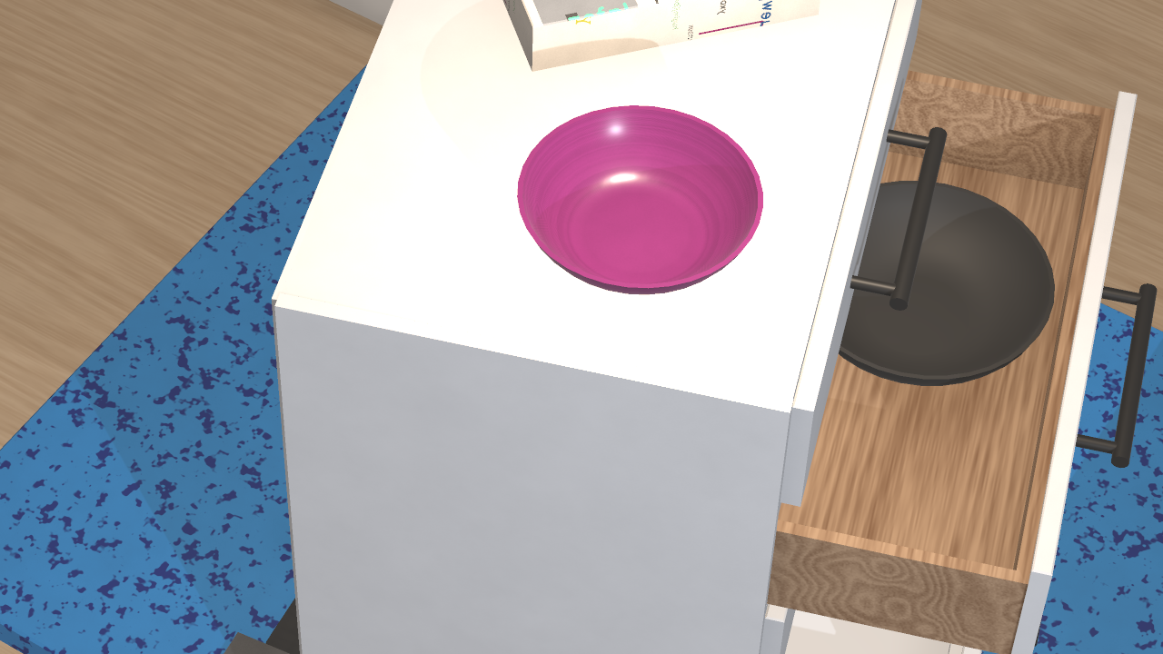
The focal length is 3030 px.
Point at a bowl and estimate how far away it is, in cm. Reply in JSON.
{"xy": [640, 199], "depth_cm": 173.9}
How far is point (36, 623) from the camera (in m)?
2.174
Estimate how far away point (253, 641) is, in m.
2.165
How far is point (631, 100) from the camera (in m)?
1.795
